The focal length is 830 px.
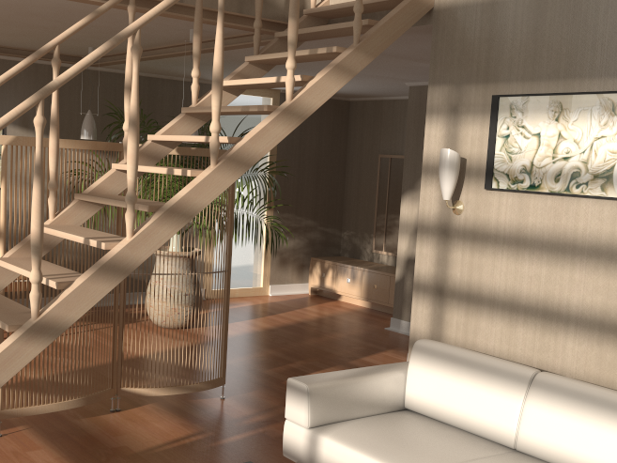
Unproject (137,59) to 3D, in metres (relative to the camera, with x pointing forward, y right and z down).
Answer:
(3.64, -0.74, -0.75)

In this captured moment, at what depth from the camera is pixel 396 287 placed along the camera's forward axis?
8.15 m

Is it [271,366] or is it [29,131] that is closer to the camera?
[271,366]

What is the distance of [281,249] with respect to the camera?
389 inches

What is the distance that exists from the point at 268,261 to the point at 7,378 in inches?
254

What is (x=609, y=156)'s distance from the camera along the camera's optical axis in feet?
12.5

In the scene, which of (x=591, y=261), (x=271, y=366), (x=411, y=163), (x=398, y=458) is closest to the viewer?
(x=398, y=458)

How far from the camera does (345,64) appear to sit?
4341mm

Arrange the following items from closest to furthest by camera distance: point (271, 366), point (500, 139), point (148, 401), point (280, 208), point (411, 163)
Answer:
point (500, 139) → point (148, 401) → point (271, 366) → point (411, 163) → point (280, 208)

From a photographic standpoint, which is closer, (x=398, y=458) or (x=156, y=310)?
(x=398, y=458)

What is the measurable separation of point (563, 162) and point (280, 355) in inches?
136

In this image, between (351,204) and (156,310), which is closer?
(156,310)

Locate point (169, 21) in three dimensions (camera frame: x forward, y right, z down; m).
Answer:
(5.61, -0.93, -1.41)

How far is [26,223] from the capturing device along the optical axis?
26.2 ft

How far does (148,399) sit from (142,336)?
6.21ft

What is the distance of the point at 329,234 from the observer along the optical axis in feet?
33.9

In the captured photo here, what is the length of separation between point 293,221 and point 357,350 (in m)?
3.07

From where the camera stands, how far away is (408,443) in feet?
11.9

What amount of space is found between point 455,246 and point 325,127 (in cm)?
574

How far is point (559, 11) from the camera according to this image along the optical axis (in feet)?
13.3

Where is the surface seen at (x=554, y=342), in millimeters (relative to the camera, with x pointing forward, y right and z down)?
(4069, 1202, 542)

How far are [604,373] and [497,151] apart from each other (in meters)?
1.23

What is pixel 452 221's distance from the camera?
15.1 ft
